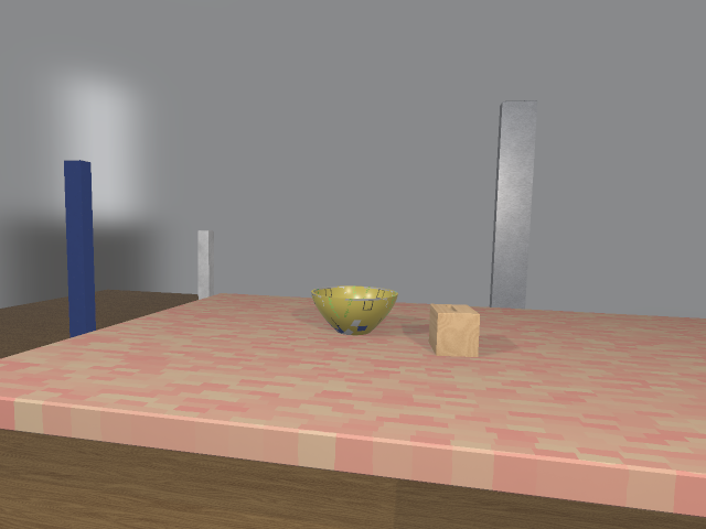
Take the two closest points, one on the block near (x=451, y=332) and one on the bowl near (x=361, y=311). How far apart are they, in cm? 5.2 cm
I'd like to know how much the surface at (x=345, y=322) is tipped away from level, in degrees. 51°
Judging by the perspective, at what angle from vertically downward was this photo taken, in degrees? 85°
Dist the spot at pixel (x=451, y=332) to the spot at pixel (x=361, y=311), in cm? 12.4 cm
